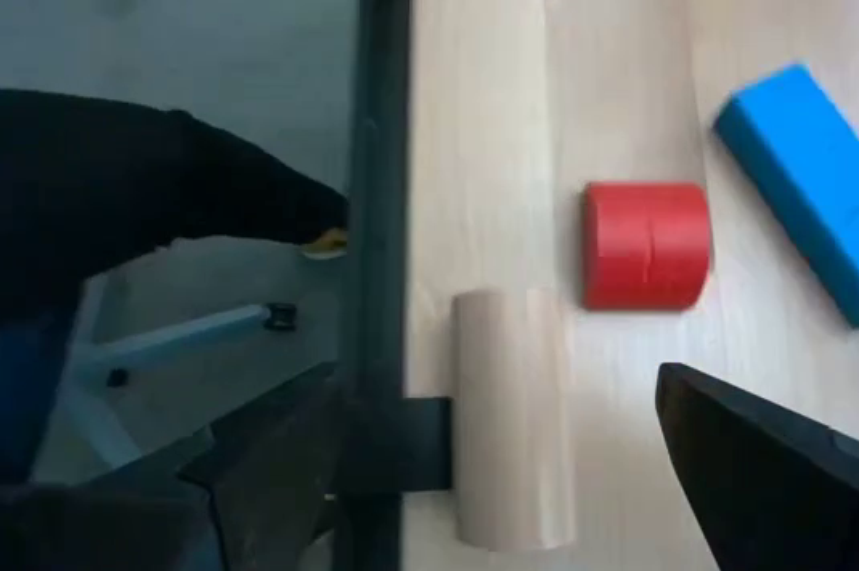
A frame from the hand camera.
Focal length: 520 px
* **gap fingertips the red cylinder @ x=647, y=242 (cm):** 5.6
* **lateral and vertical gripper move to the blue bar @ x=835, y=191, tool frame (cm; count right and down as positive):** [9.2, -3.2]
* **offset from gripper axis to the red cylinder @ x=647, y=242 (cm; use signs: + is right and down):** [4.0, -2.0]
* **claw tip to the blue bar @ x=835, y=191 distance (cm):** 10.6
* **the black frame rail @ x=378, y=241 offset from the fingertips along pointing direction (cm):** 5.8
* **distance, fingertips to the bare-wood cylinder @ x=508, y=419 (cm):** 2.1
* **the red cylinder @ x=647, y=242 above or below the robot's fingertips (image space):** above
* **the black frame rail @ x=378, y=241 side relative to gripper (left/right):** left
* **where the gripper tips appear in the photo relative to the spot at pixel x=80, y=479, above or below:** above
